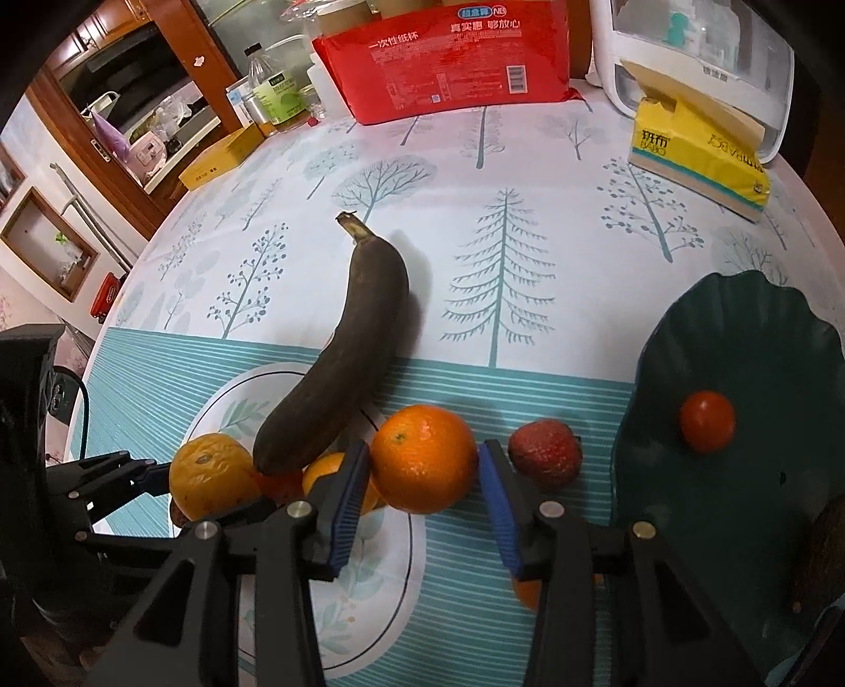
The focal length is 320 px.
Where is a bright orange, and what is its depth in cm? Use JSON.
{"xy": [425, 458], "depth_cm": 11.0}
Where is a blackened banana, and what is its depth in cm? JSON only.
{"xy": [343, 353], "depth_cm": 14.7}
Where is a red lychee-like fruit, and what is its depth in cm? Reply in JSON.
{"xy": [545, 451], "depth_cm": 11.2}
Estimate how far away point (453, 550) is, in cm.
12.7
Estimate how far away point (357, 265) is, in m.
0.169
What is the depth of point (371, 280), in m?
0.163
